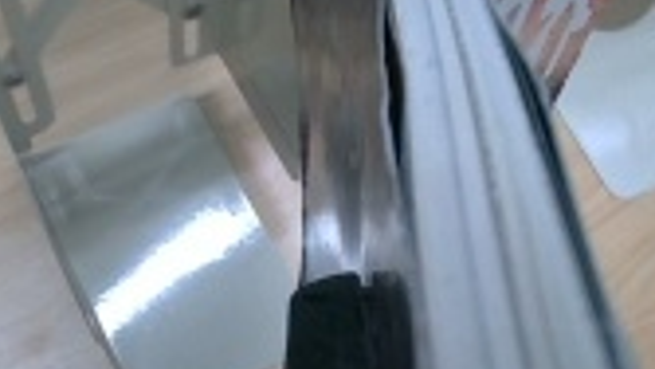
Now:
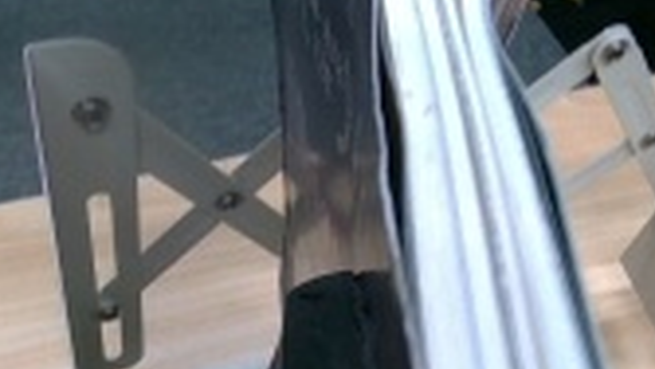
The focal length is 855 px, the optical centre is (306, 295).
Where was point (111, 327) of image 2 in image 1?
[21, 93]
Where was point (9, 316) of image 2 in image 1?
out of view
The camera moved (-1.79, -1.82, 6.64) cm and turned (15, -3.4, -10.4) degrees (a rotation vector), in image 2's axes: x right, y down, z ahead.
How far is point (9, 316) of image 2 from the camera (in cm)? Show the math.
Match in image 1: out of view, so can't triangulate
Depth by eye ≈ 34.2 cm
